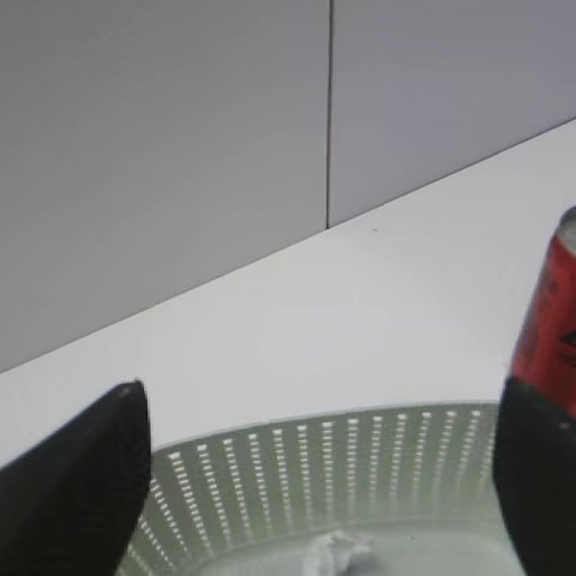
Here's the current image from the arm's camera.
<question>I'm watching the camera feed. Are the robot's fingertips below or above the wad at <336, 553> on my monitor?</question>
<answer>above</answer>
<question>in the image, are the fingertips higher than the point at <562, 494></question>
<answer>yes</answer>
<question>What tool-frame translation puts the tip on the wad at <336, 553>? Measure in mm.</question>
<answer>10 millimetres to the right; 162 millimetres down; 126 millimetres forward</answer>
